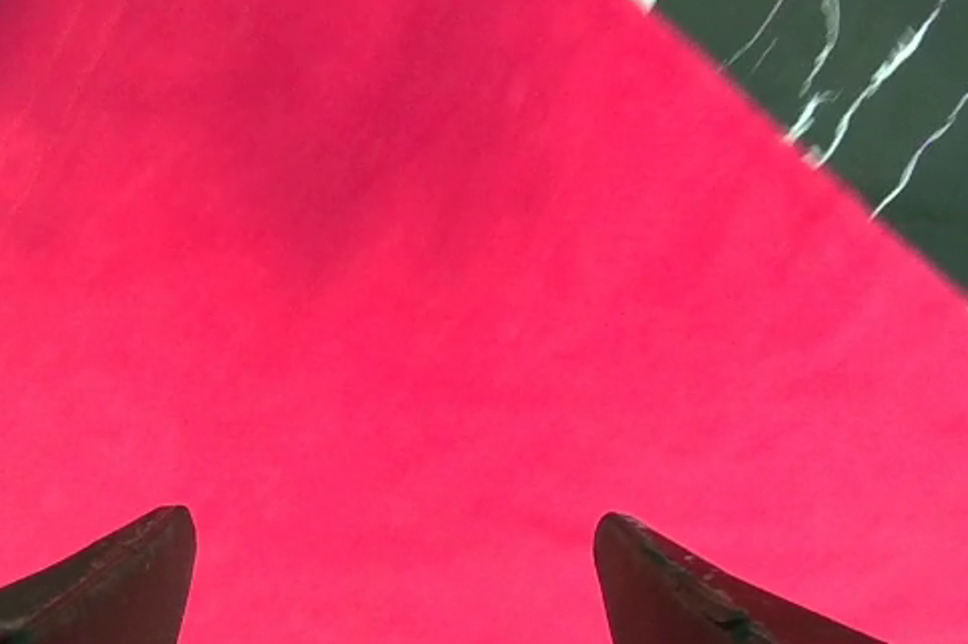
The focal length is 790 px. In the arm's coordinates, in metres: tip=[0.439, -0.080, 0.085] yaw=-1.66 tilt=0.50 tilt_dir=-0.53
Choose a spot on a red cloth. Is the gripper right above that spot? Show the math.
Red cloth: at (382, 253)
Where the gripper would land: (338, 393)
Error right in the picture ≈ 0.012 m
Error up in the picture ≈ 0.037 m
Picture right, in the arm's axes = (cos(yaw), sin(yaw)) = (cos(-1.66), sin(-1.66)) = (-0.089, -0.996)
Picture up, in the arm's axes = (-sin(yaw), cos(yaw)) = (0.996, -0.089)
Move = error right * picture right + error up * picture up = 0.012 * (-0.089, -0.996) + 0.037 * (0.996, -0.089) = (0.036, -0.015) m
Target = tip + move = (0.439, -0.080) + (0.036, -0.015) = (0.475, -0.095) m
Distance to move = sqrt(0.036^2 + (-0.015)^2) = 0.039 m
Lined up (within 0.02 m)? 0.039 >= 0.02, so no
